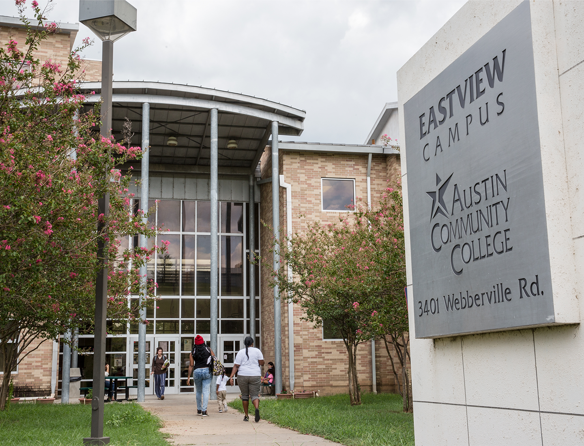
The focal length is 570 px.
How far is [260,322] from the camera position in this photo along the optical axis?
1045 inches

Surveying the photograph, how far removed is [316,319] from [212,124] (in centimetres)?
853

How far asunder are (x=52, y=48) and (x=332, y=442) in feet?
73.8

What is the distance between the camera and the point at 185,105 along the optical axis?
21.7 metres

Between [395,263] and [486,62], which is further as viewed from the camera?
[395,263]

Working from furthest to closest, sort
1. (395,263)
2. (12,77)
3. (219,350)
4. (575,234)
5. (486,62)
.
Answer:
(219,350) > (395,263) > (12,77) > (486,62) > (575,234)

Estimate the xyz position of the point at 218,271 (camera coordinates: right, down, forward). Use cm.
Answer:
(-343, 227, 2673)

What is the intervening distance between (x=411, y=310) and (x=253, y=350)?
268 inches

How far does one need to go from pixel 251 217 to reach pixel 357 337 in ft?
36.5

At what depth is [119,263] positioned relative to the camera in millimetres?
14039

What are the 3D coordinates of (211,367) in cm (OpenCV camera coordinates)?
(-179, 324, 1284)

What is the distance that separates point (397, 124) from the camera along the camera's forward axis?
2600 cm

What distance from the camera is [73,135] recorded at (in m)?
8.22

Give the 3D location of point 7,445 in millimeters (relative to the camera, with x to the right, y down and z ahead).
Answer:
(-3676, 2874, 7422)

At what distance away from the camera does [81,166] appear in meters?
9.07

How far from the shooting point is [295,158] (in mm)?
23734

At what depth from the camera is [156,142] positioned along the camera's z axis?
25656 millimetres

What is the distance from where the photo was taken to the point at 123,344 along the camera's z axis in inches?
987

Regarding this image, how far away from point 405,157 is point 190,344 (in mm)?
22002

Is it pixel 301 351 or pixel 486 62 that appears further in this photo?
pixel 301 351

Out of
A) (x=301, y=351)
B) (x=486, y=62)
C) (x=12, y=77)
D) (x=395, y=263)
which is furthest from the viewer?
(x=301, y=351)

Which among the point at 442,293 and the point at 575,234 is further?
the point at 442,293

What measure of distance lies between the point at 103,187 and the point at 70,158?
1.42 m
